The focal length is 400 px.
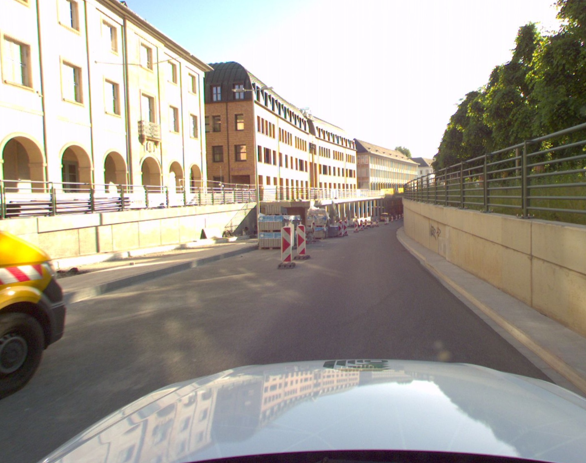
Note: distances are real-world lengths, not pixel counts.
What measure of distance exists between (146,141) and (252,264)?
68.4 feet

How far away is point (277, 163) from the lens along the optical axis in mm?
58615

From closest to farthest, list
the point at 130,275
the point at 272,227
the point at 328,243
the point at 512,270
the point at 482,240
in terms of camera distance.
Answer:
the point at 512,270 < the point at 482,240 < the point at 130,275 < the point at 272,227 < the point at 328,243

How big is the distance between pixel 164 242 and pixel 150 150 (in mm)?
10165

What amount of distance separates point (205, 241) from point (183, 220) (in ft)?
6.65

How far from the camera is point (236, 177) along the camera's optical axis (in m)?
52.2

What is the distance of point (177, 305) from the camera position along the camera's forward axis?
7.17m

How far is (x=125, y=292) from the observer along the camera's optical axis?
8628 mm

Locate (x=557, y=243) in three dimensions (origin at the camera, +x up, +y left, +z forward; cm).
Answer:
(-15, -326, 448)

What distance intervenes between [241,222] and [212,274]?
23.6 m

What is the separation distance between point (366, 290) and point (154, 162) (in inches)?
1060

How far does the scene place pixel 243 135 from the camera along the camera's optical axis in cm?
5006

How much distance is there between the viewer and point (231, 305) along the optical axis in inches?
275

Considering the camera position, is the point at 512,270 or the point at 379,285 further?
the point at 379,285

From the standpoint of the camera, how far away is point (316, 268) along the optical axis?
11479mm

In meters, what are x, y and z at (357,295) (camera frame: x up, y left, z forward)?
(-1.18, -1.25, 7.41)

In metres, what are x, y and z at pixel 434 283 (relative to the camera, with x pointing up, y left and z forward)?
(-1.09, -3.03, 8.19)

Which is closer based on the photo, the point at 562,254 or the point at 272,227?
the point at 562,254

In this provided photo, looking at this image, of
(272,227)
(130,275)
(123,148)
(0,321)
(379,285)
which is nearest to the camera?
(0,321)

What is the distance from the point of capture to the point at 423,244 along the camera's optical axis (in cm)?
1708

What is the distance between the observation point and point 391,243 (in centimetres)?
2102

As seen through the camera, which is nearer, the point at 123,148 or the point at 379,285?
the point at 379,285

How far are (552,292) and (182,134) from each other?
34.0 metres
